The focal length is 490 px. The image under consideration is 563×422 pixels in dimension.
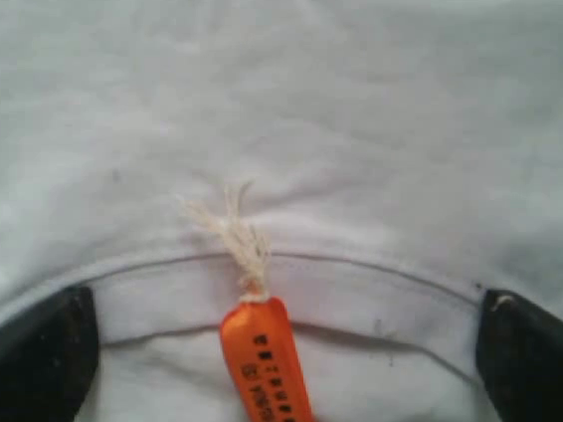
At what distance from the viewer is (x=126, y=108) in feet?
0.355

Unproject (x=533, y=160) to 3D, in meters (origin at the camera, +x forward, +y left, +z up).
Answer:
(0.114, -0.059, 0.012)

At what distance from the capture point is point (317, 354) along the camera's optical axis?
0.409 feet

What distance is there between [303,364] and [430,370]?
0.032m

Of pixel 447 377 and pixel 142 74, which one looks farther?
pixel 447 377

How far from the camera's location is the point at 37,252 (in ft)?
0.380

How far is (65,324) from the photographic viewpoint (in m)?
0.104

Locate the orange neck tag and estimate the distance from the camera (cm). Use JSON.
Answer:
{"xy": [267, 370], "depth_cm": 10.3}

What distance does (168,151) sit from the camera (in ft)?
0.364

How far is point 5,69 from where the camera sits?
0.346 ft

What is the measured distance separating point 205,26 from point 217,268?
55mm

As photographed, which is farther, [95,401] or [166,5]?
[95,401]

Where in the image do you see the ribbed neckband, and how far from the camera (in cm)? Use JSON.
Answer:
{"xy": [366, 295], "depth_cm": 12.1}

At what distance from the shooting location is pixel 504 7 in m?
0.105

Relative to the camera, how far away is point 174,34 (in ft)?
0.343

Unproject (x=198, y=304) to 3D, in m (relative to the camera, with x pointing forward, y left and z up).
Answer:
(0.121, 0.020, -0.023)

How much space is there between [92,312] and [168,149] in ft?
0.139

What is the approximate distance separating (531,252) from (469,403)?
0.140ft
